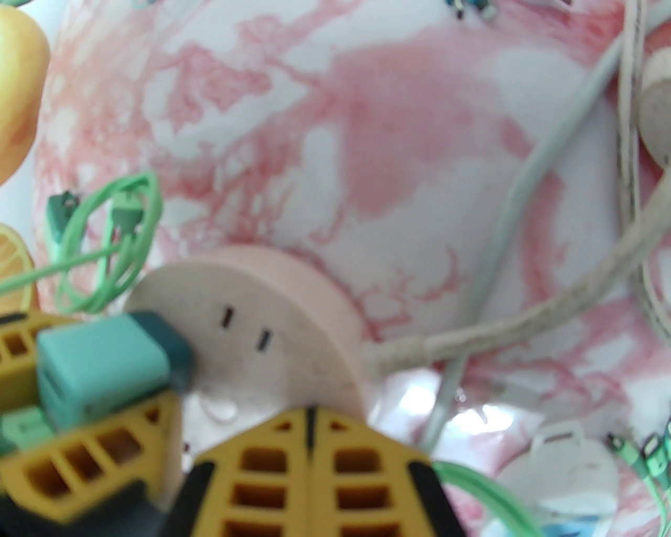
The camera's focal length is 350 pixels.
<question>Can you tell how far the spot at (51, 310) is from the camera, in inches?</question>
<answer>Approx. 12.7 inches</answer>
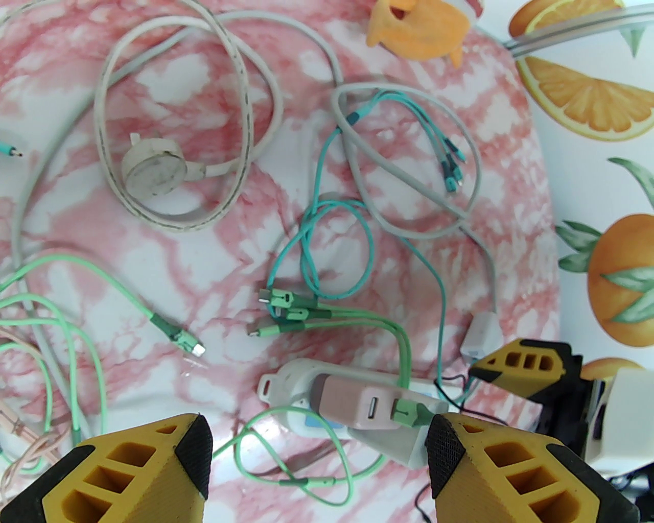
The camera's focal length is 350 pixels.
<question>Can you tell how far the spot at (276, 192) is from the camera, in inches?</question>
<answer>Approx. 9.0 inches</answer>
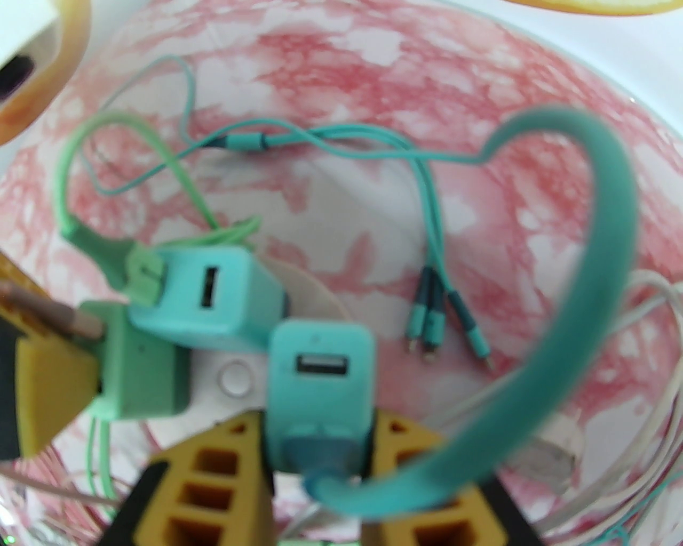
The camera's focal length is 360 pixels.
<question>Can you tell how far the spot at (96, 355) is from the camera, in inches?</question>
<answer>Approx. 3.6 inches</answer>
